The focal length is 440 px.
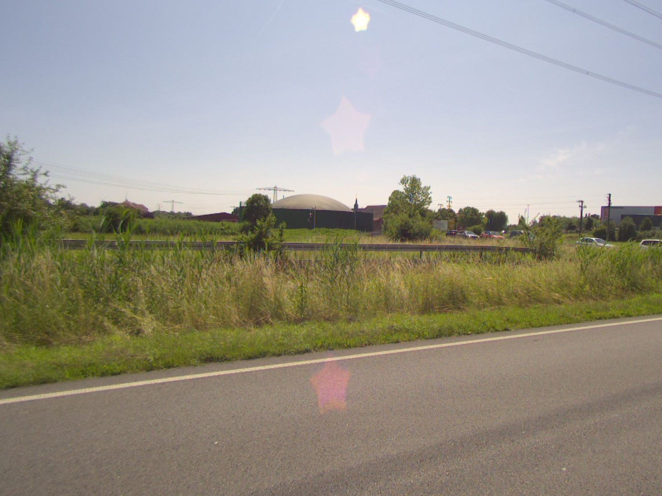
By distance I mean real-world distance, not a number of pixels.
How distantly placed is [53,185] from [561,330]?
1552 centimetres

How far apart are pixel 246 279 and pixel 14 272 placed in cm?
342

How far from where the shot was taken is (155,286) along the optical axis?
7.71 metres

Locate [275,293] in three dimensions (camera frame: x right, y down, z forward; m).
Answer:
(-1.02, 0.82, 8.25)

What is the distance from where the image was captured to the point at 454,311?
8.61 meters

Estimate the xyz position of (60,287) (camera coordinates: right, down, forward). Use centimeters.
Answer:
(-445, 62, 755)

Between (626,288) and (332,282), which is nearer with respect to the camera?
(332,282)

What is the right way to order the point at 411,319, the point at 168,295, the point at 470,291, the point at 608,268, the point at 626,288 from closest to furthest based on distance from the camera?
the point at 411,319, the point at 168,295, the point at 470,291, the point at 626,288, the point at 608,268

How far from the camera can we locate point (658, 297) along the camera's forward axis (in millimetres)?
11014

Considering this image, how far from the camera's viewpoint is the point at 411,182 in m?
76.9

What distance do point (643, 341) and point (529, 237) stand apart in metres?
21.1

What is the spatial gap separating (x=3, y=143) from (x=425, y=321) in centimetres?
1292

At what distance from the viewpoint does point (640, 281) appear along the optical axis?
14.2 meters

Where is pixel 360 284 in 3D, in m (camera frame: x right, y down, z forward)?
(0.64, 0.76, 9.42)

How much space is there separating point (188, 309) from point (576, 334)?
640cm

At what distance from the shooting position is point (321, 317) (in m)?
8.48

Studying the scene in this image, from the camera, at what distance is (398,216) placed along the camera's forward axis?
58.1m

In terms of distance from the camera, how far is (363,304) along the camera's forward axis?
9.03 metres

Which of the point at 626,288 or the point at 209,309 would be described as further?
the point at 626,288

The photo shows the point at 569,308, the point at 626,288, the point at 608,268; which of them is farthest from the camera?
the point at 608,268

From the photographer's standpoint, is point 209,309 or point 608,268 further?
point 608,268

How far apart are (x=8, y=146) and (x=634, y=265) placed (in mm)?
19832

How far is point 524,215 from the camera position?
26653 millimetres
